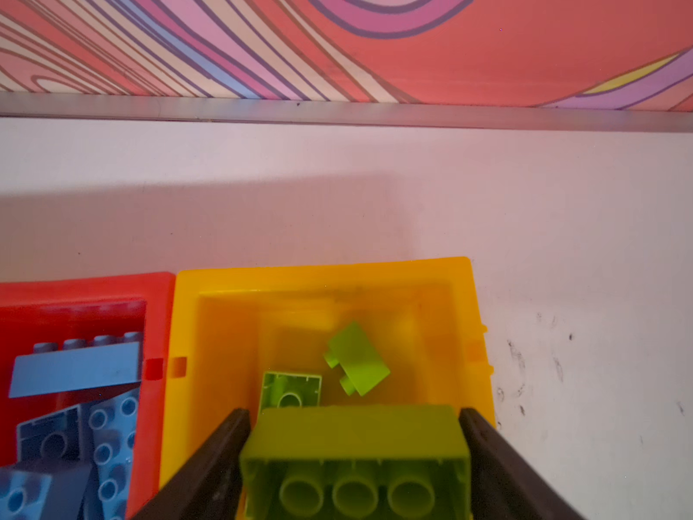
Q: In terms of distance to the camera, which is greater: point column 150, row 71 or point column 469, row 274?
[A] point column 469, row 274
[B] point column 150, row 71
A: [B]
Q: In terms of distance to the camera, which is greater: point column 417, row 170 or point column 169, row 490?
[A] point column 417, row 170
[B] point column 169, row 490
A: [A]
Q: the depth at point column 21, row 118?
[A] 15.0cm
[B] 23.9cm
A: [B]
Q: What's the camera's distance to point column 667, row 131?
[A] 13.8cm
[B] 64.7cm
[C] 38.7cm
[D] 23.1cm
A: [D]
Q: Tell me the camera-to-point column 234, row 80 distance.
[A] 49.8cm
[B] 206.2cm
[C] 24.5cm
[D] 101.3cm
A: [C]
